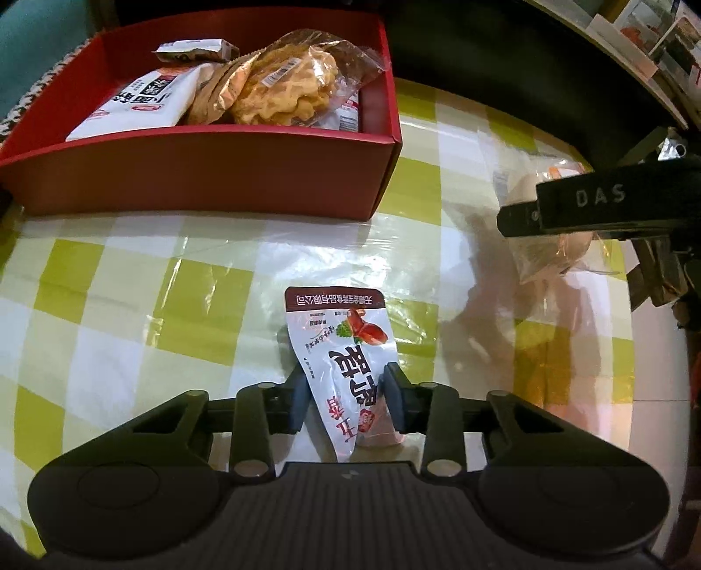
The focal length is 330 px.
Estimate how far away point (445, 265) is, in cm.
20.6
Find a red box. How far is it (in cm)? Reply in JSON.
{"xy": [200, 167], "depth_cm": 15.5}
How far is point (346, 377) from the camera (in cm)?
14.6
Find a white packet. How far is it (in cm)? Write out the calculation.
Position in the image: (339, 329)
Edge pixels: (328, 287), (370, 444)
Size in the image = √((370 - 328)² + (444 - 287)²) = 163 px
Actual size ≈ 7.9 cm
Depth = focal length · actual size / size in the image = 330 · 7.9 / 163 = 16.0 cm
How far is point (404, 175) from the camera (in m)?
0.227
